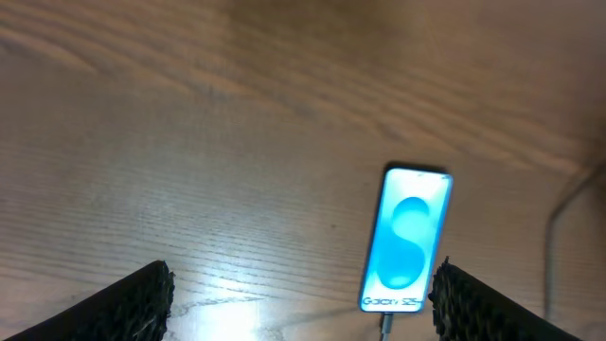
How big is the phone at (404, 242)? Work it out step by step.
Actual size ≈ 15.9 cm
Endpoints: (390, 311), (420, 166)
Size in the image = √((420 - 390)² + (311 - 166)²) = 148 px
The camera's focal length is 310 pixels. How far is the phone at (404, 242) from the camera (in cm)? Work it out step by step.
Depth = focal length × actual size / size in the image = 310 × 15.9 / 148 = 33.3 cm
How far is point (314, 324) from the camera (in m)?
0.320
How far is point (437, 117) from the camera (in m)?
0.308
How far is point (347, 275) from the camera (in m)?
0.318
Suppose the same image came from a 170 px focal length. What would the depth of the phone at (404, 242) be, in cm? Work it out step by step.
Depth = focal length × actual size / size in the image = 170 × 15.9 / 148 = 18.3 cm
